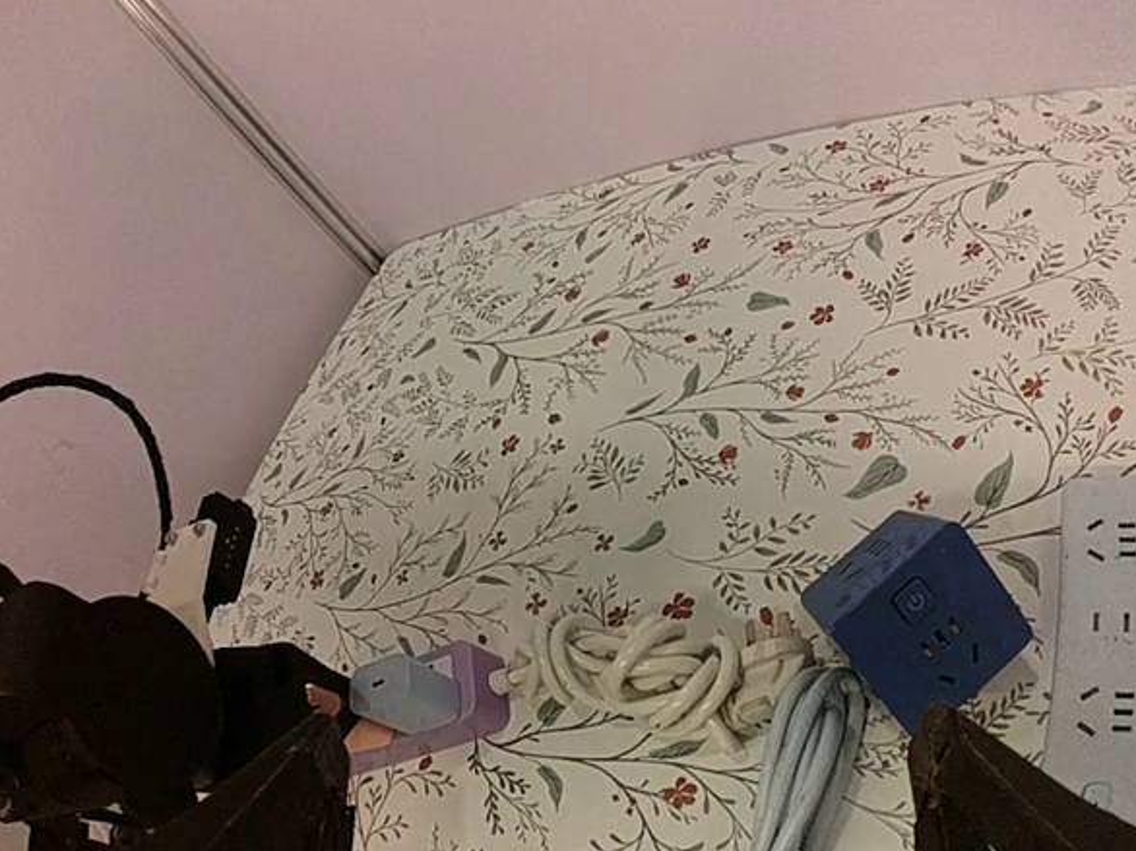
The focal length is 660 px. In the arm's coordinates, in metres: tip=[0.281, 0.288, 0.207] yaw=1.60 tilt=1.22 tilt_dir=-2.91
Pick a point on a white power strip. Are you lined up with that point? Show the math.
White power strip: pixel (1104, 632)
Going straight down, the gripper lands at: (865, 825)
Gap right in the picture ≈ 0.111 m
Gap up in the picture ≈ 0.045 m
Picture right, in the arm's axes = (cos(yaw), sin(yaw)) = (cos(1.60), sin(1.60)) = (-0.029, 1.000)
Picture up, in the arm's axes = (-sin(yaw), cos(yaw)) = (-1.000, -0.029)
Move = gap right × picture right + gap up × picture up = 0.111 × (-0.029, 1.000) + 0.045 × (-1.000, -0.029) = (-0.048, 0.110) m
Goal = tip + move = (0.281, 0.288) + (-0.048, 0.110) = (0.233, 0.398) m
Length of the move = √((-0.048)² + 0.110²) = 0.120 m
Lined up (within 0.02 m)? 0.120 ≥ 0.02, so no
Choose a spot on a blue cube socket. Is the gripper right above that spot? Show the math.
Blue cube socket: pixel (919, 613)
Going straight down, the gripper lands at: (865, 825)
Gap right in the picture ≈ 0.043 m
Gap up in the picture ≈ 0.061 m
Picture right, in the arm's axes = (cos(yaw), sin(yaw)) = (cos(1.60), sin(1.60)) = (-0.029, 1.000)
Picture up, in the arm's axes = (-sin(yaw), cos(yaw)) = (-1.000, -0.029)
Move = gap right × picture right + gap up × picture up = 0.043 × (-0.029, 1.000) + 0.061 × (-1.000, -0.029) = (-0.062, 0.041) m
Goal = tip + move = (0.281, 0.288) + (-0.062, 0.041) = (0.219, 0.329) m
Length of the move = √((-0.062)² + 0.041²) = 0.074 m
Lined up (within 0.02 m)? 0.074 ≥ 0.02, so no
